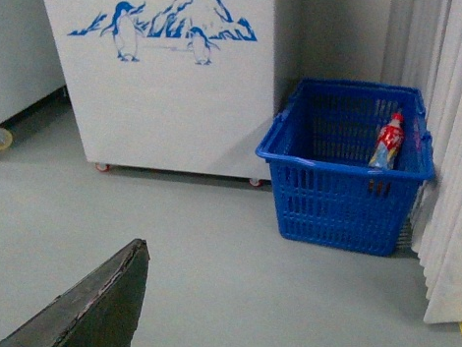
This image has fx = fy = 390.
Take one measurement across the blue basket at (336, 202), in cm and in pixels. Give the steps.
Actual size ≈ 30.7 cm
Edges: (257, 151), (432, 177)
Size in the image = √((432 − 257)² + (177 − 151)²) = 177 px
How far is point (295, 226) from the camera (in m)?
0.828
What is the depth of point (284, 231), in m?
0.844
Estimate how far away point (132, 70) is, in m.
0.849
